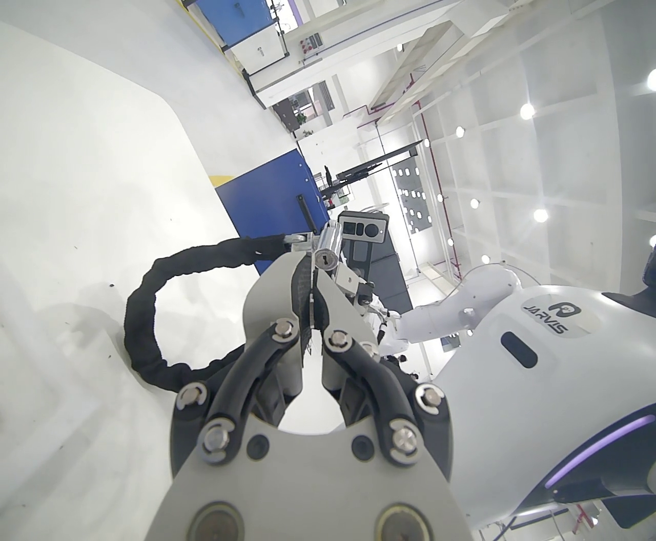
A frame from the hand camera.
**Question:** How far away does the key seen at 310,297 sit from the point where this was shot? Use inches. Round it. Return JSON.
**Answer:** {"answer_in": 5}

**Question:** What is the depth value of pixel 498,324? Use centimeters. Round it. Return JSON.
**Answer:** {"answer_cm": 38}

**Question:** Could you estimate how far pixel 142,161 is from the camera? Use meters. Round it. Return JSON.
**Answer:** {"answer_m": 0.37}

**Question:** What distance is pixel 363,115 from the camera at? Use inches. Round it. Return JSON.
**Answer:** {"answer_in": 264}

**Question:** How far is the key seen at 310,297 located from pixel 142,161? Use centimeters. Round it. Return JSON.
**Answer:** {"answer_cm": 41}

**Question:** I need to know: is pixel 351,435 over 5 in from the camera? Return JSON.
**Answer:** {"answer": false}

